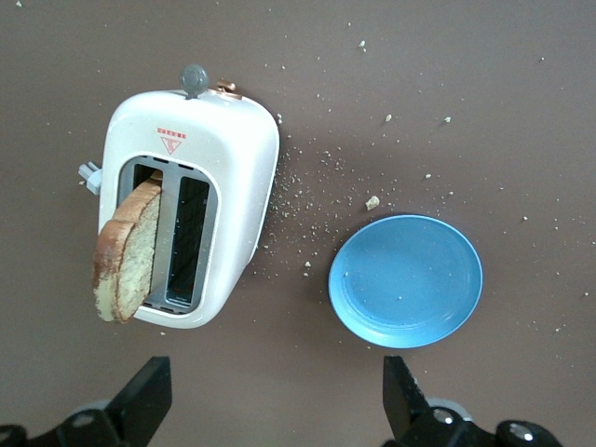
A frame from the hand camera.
Provide the 3D position vector of the white two-slot toaster in the camera's frame, axes x right, y down, z forward, in inches. [-2.8, -2.7, 11.3]
Compute the position of the bread slice relative to the camera in inches. Axis convention: x right, y down, z forward. [-5.0, 0.6, 10.3]
